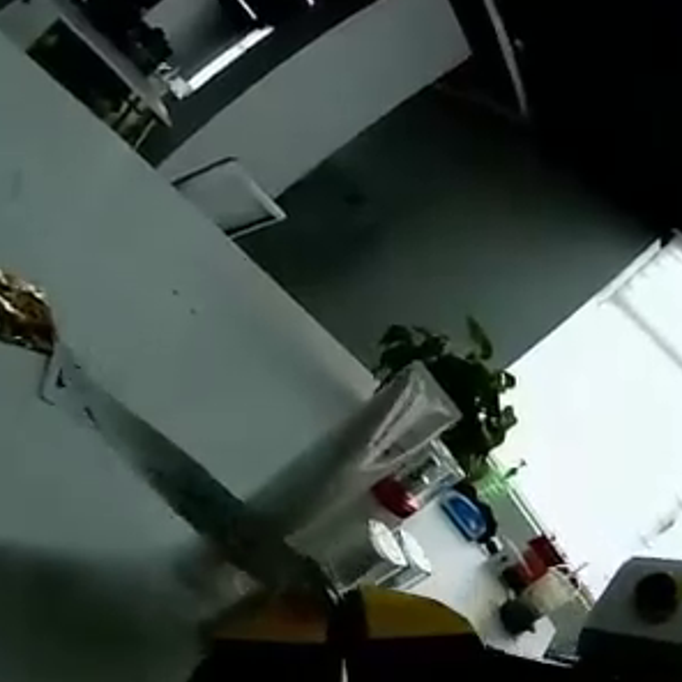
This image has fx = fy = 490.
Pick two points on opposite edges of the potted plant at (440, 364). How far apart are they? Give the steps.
Actual size ≈ 34.0 cm
Edge pixels: (404, 325), (506, 435)
Apparent size = √((506 − 404)² + (435 − 325)²) = 150 px
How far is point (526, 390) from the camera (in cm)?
249.6
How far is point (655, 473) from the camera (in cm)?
198.4
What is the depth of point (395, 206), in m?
3.267
